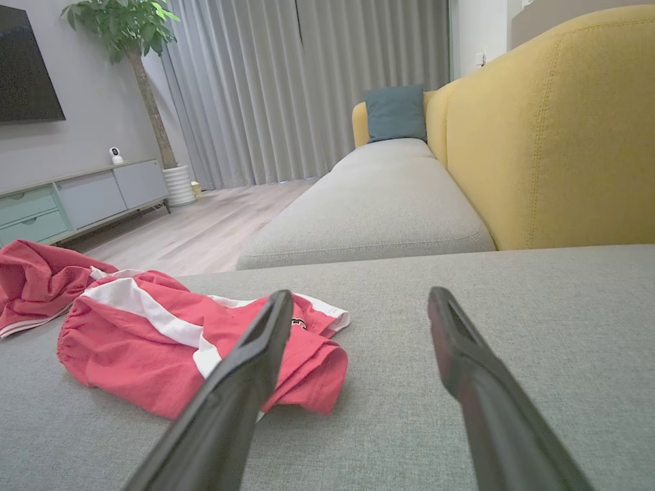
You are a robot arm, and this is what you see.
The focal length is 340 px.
How far into the scene is the shorts seen at [179, 341], counting from the camera? Roughly is fine.
30 cm

Which one is closer up, the spot at [369, 46] or the spot at [612, 149]?
The spot at [612, 149]

Camera-to-spot at [88, 35] range? Roughly is fine.
298 cm

Distance of the spot at [88, 35] relative to the shorts seen at [179, 341]? Roughly is fine.
372 cm

Is the spot at [340, 205] nearer to the point the photo was taken from than the spot at [113, 440]?
No

